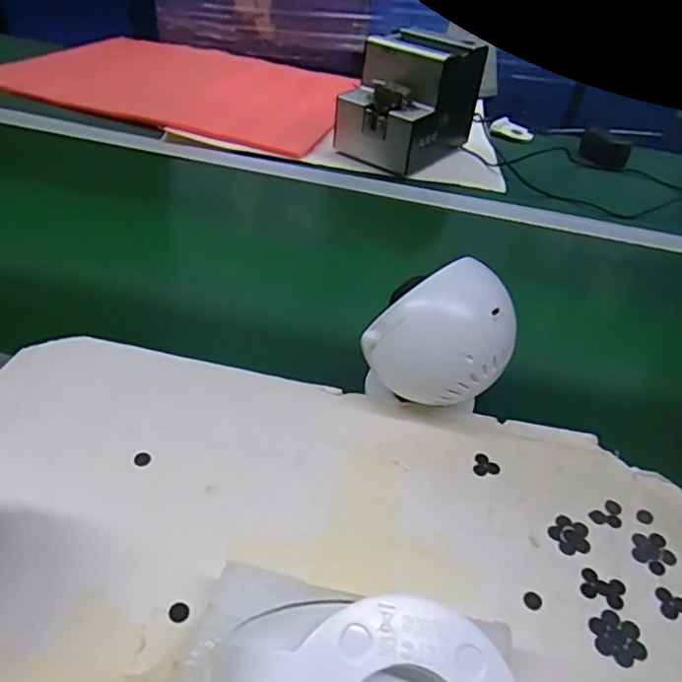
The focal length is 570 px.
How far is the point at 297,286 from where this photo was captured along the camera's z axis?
135.2 cm

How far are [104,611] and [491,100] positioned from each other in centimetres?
107.1

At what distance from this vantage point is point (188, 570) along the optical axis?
327 mm

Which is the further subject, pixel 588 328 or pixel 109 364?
pixel 588 328

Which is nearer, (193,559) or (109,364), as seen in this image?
(193,559)

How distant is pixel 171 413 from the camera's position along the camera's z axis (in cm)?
40.8

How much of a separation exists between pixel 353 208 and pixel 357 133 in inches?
18.99

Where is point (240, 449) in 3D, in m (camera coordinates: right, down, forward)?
(-0.069, 0.075, 0.394)

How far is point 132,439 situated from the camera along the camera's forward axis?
388 mm

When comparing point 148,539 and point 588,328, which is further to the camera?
point 588,328

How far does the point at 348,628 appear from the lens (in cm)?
17.8

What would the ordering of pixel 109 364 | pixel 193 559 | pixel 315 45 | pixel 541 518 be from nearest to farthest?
pixel 193 559 → pixel 541 518 → pixel 109 364 → pixel 315 45

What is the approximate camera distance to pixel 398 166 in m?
0.772

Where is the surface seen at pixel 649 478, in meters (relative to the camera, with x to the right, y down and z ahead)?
(0.220, 0.098, 0.409)

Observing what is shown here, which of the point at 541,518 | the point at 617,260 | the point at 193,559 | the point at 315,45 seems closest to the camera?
the point at 193,559

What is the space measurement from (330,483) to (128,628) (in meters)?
0.144

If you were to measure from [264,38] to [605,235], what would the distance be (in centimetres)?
74.6

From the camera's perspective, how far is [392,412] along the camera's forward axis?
43.1cm

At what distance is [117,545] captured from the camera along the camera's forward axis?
1.092ft

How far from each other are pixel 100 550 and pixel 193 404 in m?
0.118

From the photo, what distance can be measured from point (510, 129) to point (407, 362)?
2.468ft

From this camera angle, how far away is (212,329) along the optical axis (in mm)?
1329

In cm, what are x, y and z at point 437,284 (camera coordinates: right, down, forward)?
(6.3, -3.7, 37.3)
